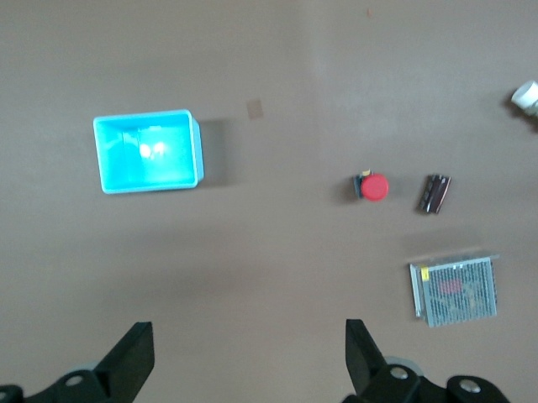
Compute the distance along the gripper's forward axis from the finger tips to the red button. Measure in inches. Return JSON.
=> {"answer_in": 12}
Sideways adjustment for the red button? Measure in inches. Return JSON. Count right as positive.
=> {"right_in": 6}
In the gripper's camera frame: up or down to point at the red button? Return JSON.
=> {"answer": "up"}
